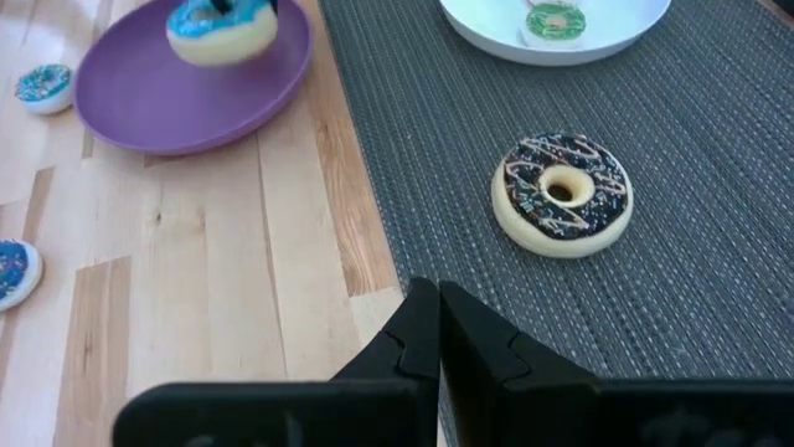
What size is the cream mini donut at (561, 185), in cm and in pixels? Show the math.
Physical size ≈ 8.0 cm
Edges: (491, 195), (632, 195)
Size in pixels = 632 − 491 = 141 px
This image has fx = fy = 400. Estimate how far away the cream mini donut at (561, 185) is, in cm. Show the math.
Distance = focal length × physical size / size in pixels = 400 × 8.0 / 141 = 22.7 cm
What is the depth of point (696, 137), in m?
0.282
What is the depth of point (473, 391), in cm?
7.2
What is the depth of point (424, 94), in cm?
32.1
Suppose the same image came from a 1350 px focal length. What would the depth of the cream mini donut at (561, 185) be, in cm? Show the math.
Distance = focal length × physical size / size in pixels = 1350 × 8.0 / 141 = 76.6 cm
